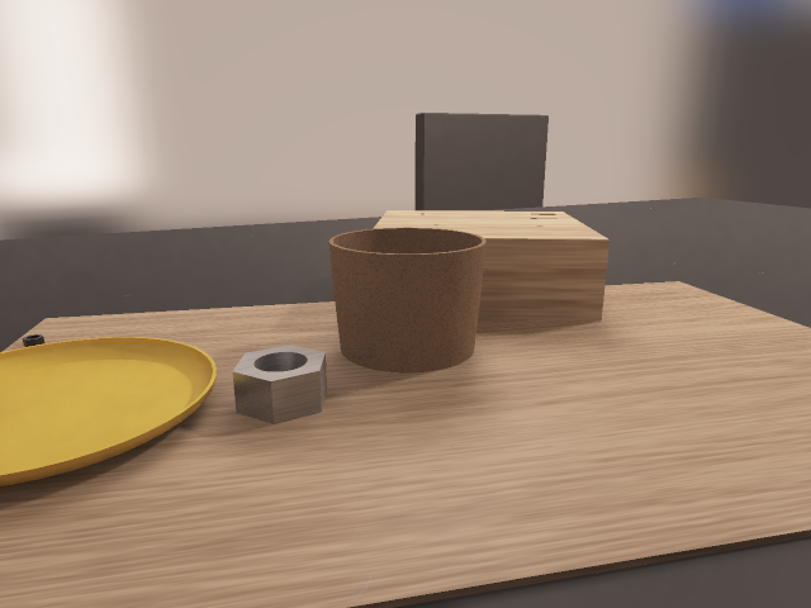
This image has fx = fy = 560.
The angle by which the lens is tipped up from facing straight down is 74°.
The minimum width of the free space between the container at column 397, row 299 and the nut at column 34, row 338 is 17.9 centimeters.
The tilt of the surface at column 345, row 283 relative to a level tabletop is 86°.
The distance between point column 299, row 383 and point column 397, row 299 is 6.8 centimeters.
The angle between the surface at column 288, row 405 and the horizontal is 90°.
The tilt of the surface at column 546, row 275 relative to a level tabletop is 90°.
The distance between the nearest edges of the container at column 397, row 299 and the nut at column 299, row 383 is 3.3 centimeters.
